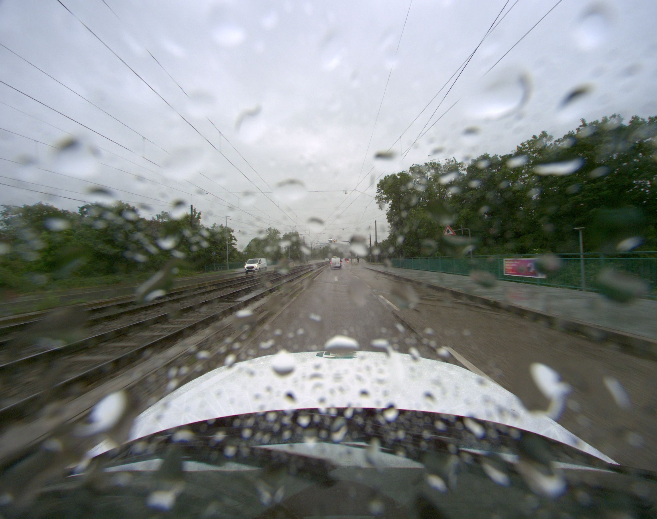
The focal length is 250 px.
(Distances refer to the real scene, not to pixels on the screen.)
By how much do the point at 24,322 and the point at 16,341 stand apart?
319 cm

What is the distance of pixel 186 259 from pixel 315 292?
32929mm

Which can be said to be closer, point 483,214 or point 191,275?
point 191,275

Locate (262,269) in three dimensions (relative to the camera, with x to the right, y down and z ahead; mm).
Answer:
(-10127, 1549, 35384)

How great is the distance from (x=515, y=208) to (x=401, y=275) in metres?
25.5

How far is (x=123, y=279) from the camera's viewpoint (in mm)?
19318

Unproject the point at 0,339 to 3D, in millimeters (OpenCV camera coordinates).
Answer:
(-7216, 1748, 5330)

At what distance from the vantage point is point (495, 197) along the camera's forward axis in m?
38.1

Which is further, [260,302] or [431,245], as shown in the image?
[431,245]

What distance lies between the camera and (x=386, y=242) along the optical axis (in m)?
79.0

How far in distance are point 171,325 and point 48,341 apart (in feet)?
7.02

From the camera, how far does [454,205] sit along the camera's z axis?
33436mm

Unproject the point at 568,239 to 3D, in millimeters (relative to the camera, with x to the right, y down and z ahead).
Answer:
(25764, -1955, 26946)

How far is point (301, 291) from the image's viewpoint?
453 inches

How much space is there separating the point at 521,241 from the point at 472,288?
28.7 metres

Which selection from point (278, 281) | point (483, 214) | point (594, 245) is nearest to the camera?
point (278, 281)

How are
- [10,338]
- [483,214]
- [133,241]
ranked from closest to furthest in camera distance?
[10,338]
[133,241]
[483,214]

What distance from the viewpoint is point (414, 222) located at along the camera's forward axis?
27.9 metres

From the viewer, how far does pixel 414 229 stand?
2814 cm

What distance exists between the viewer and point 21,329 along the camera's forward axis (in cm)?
616

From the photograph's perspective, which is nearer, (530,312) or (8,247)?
(530,312)

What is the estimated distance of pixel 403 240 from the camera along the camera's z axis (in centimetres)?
3205

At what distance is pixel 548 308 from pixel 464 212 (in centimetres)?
3062
